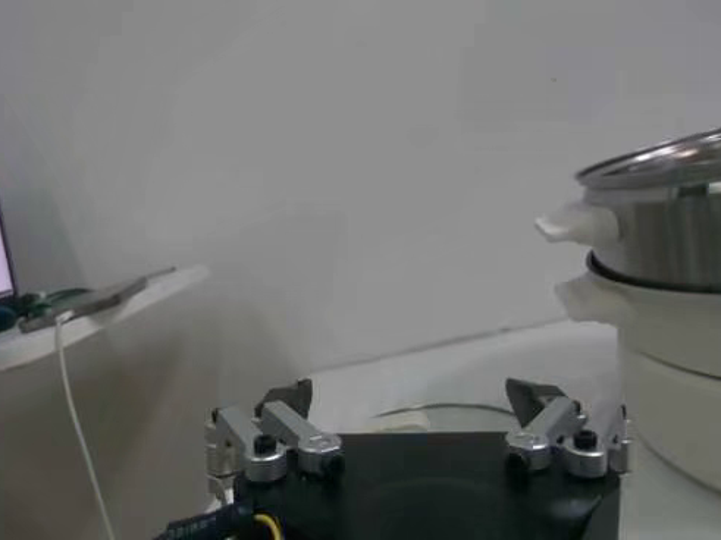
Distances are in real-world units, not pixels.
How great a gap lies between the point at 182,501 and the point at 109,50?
2.466ft

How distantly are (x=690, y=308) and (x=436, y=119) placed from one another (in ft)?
1.523

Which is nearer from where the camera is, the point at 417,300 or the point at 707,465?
the point at 707,465

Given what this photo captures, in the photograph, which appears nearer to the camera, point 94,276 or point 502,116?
point 502,116

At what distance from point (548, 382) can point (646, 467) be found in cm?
17.5

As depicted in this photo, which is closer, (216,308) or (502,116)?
(502,116)

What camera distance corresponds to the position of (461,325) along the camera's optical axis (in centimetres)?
71.5

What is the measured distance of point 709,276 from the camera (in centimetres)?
25.9

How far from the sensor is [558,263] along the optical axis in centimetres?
67.2

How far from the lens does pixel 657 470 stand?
1.116 ft

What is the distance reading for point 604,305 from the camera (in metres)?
0.331

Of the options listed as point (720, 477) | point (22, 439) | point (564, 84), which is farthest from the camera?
point (22, 439)

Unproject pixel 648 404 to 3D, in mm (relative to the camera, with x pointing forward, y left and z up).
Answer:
(335, -206, -96)

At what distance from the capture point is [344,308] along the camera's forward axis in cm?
74.4

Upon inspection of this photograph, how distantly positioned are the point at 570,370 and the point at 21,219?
867 mm

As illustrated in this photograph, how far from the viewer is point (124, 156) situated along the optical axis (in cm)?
76.1

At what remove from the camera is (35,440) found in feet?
2.990

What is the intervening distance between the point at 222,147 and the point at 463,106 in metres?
0.354

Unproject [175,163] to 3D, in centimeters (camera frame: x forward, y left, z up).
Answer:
(74.8, 28.0, 16.1)

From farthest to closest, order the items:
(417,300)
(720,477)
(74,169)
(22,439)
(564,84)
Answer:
(22,439), (74,169), (417,300), (564,84), (720,477)

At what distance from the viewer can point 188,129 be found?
2.409 feet

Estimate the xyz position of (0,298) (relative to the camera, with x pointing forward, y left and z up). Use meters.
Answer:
(0.720, 0.522, -0.042)

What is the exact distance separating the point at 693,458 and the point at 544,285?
0.396 meters
